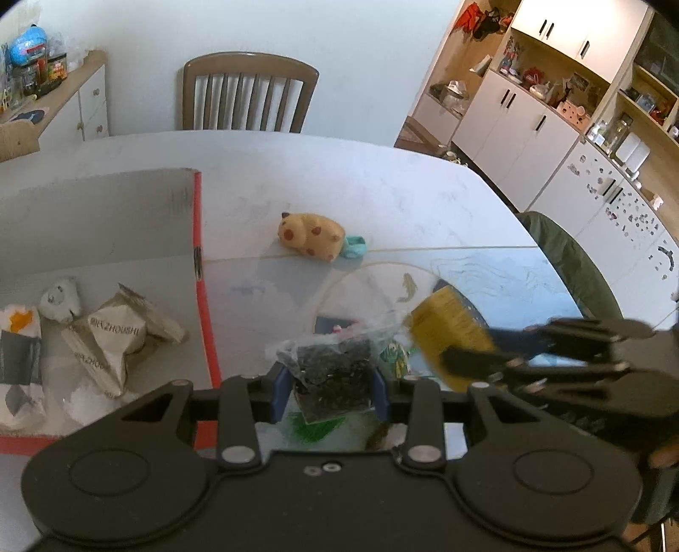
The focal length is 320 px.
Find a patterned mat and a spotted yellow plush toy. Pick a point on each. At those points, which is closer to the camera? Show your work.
Patterned mat: at (487, 271), depth ≈ 46.1 cm
Spotted yellow plush toy: at (312, 236), depth ≈ 33.7 cm
Compare the depths: 33.7 < 46.1
Closer to the camera: spotted yellow plush toy
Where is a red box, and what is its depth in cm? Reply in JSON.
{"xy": [203, 297], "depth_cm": 18.0}
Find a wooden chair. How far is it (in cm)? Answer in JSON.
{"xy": [254, 102], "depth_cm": 94.7}
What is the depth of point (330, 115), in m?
1.19
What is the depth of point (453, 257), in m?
0.45
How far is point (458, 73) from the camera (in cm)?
230.0
